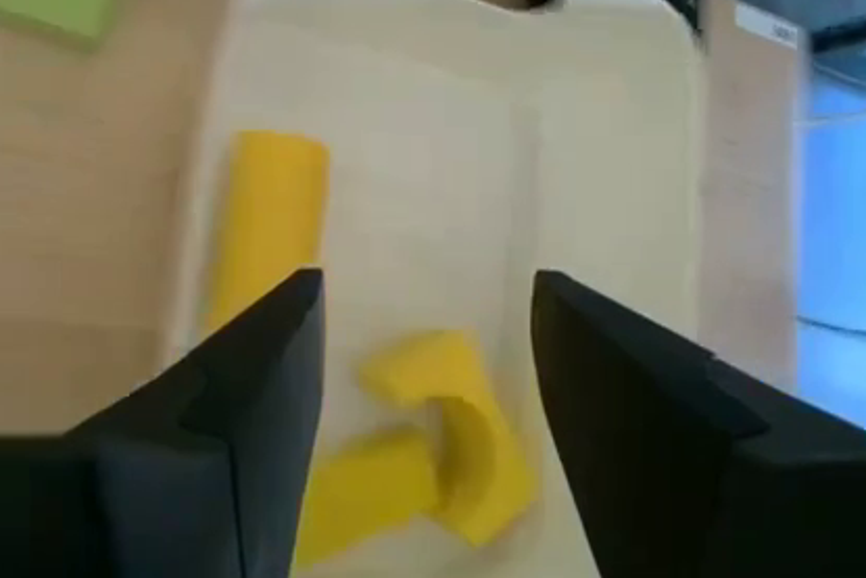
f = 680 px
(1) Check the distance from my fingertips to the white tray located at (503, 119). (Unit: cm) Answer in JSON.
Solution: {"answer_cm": 17.8}
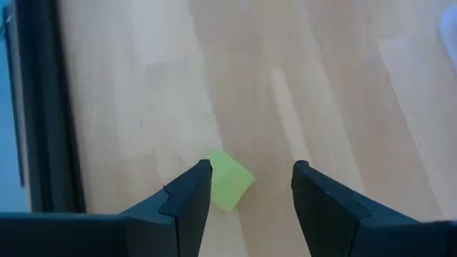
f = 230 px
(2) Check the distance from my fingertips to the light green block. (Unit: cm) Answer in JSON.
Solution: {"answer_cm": 5.3}
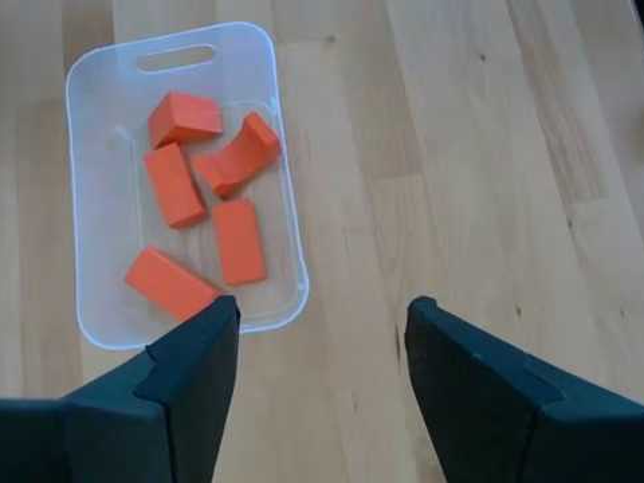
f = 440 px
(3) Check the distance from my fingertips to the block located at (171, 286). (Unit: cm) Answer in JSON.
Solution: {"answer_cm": 21.4}
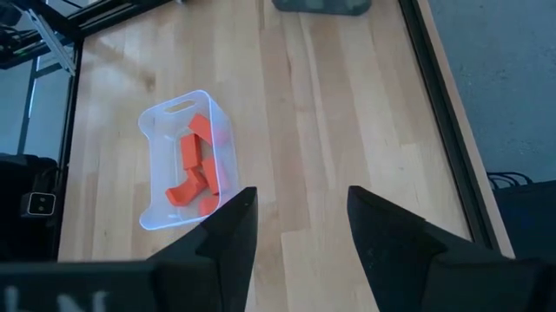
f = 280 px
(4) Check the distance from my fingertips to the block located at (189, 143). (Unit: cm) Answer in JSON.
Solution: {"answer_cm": 41.8}
